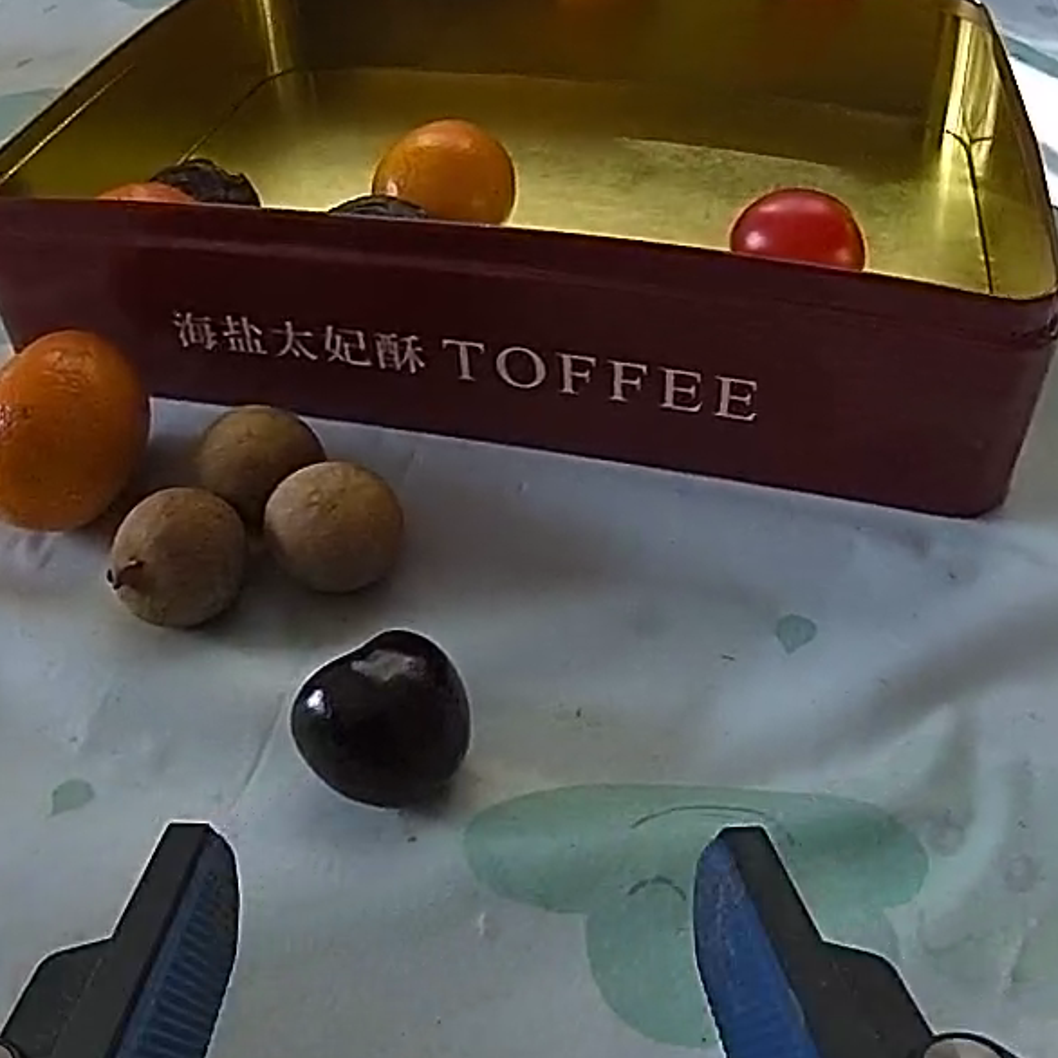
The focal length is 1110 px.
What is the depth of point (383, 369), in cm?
22.2
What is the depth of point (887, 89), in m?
0.306
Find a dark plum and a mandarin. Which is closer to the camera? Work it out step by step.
Dark plum: pixel (383, 717), depth ≈ 16.3 cm
Mandarin: pixel (53, 430), depth ≈ 19.8 cm
Compare the depths: 16.3 < 19.8
Closer to the camera: dark plum
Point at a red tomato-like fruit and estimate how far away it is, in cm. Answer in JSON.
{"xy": [800, 232], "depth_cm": 23.2}
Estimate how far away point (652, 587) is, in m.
0.200
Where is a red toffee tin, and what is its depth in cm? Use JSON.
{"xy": [522, 389], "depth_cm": 21.5}
